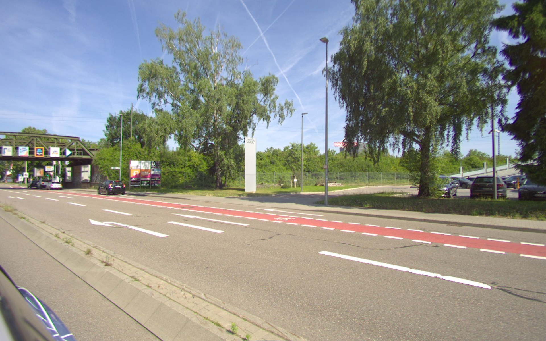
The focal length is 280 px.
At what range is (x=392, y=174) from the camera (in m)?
53.3

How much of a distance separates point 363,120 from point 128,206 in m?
15.0

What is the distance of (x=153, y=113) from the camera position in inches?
1190

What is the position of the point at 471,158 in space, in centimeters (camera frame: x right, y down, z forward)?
(4379, -235, 6145)

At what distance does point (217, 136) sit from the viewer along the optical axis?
1274 inches

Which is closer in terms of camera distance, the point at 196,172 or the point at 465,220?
the point at 465,220

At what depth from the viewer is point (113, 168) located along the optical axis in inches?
1499

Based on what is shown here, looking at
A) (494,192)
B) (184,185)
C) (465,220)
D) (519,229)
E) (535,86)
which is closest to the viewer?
(519,229)

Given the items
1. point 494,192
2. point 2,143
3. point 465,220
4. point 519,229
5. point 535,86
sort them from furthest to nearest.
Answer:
1. point 2,143
2. point 494,192
3. point 535,86
4. point 465,220
5. point 519,229

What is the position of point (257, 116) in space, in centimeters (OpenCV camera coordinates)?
(-136, -608, 3325)

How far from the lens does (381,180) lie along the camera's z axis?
50.9 m

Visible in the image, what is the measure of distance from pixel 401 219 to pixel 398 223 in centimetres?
169

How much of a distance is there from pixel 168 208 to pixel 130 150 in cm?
3596

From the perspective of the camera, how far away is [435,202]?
49.4ft

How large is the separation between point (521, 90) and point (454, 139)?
3250mm

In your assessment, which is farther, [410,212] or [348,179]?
[348,179]

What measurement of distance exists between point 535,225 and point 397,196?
31.9 ft

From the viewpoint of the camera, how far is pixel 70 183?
2135 inches

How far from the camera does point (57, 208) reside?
564 inches

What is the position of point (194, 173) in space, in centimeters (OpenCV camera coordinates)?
(-1181, 55, 4491)

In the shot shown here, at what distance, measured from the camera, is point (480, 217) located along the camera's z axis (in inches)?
467

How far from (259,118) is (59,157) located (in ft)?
116
